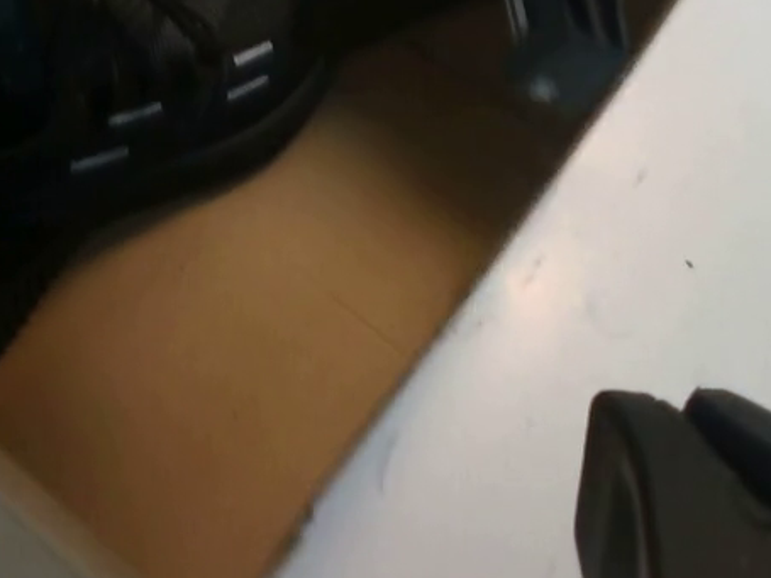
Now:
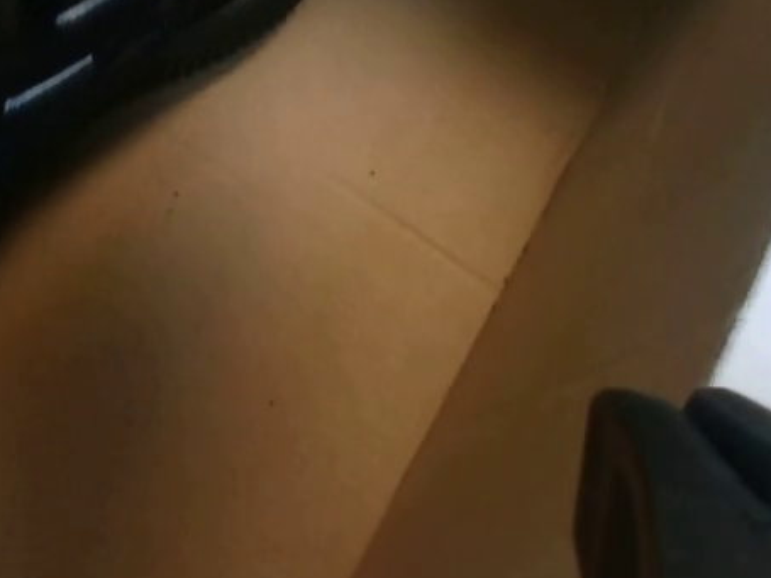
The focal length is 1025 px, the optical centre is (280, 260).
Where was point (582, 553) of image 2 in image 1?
on the gripper
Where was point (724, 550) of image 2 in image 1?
on the gripper
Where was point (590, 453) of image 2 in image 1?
on the gripper
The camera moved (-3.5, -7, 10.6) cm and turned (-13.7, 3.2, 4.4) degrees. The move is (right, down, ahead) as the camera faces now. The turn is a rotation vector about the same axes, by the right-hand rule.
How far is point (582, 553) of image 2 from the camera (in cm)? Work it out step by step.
In image 1: it moves with the camera, so can't triangulate
Depth ≈ 11.5 cm
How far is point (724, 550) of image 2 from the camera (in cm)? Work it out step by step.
In image 1: it moves with the camera, so can't triangulate
Depth ≈ 7.7 cm
